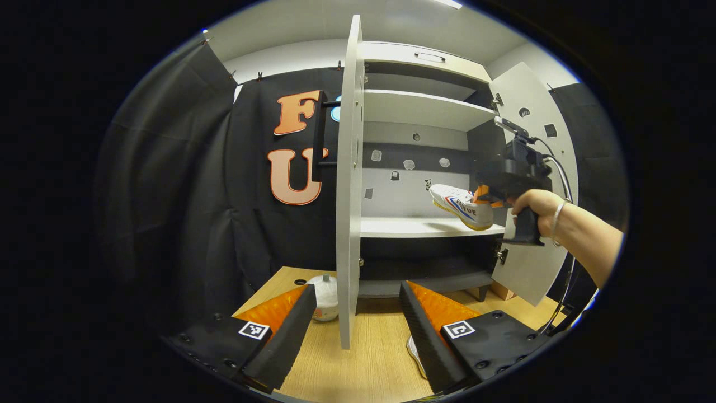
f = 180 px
What's the distance from my viewpoint to the surface at 238,153? Answer in a sentence.
The surface at 238,153 appears at a camera distance of 73.2 cm.
Please compare the surface at 324,314 and the surface at 241,155 and say which is nearer to the camera. Answer in a sentence.
The surface at 324,314 and the surface at 241,155 differ in depth, and the closer of them is the surface at 324,314.
What is the true 3D distance from the surface at 238,153 to the surface at 324,314? Answer in a sentence.
Measured in 3D, the distance from the surface at 238,153 to the surface at 324,314 is 88.8 cm.
What's the z-distance of the surface at 234,199 from the camera? Answer in a sentence.
The estimated depth of the surface at 234,199 from the camera is 72.4 cm.
What's the z-distance of the surface at 321,127 from the camera? Answer in a sentence.
In camera coordinates, the surface at 321,127 has a depth of 21.7 cm.
I want to know how far the surface at 446,289 is from the camera. Answer in a sentence.
By my estimate, the surface at 446,289 is 41.4 cm from the camera.
Distance, the surface at 321,127 to the surface at 234,199? Answer in a sentence.
Measured point to point, the surface at 321,127 and the surface at 234,199 are 75.8 cm apart.
